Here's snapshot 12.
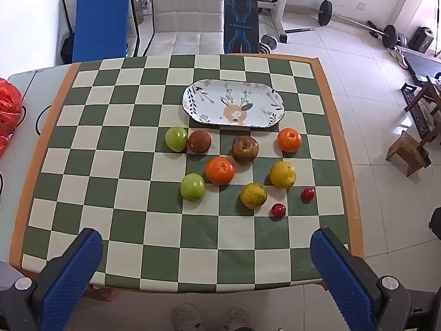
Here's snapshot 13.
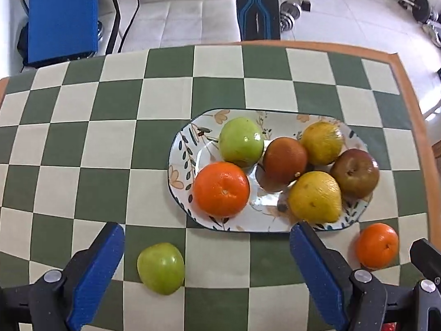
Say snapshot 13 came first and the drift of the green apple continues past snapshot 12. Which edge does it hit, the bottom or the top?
the top
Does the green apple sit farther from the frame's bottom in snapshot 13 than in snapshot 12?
no
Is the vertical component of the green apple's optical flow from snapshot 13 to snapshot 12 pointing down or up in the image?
up
